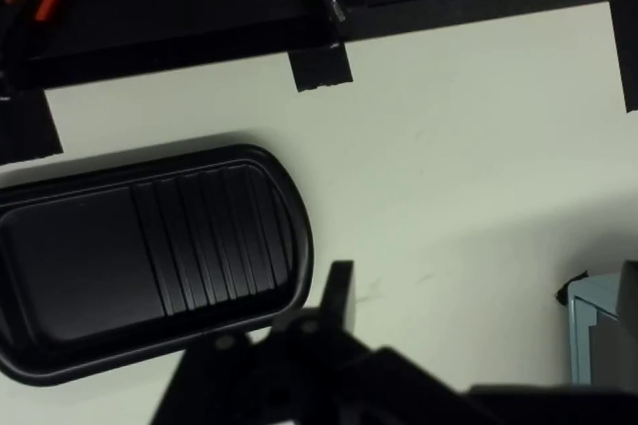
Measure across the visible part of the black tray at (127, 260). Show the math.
Physical span: about 15.3 cm
Opposite edges: (116, 169), (151, 356)
Span in the image = sqrt((151 - 116)^2 + (356 - 169)^2) = 190 px
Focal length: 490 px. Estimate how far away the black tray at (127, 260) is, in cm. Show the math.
Distance = focal length * physical span / span in the image = 490 * 15.3 / 190 = 39.5 cm
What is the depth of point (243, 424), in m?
0.110
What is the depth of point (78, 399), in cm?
40.8
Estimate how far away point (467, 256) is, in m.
0.480
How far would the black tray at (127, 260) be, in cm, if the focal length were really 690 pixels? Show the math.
Distance = focal length * physical span / span in the image = 690 * 15.3 / 190 = 55.6 cm
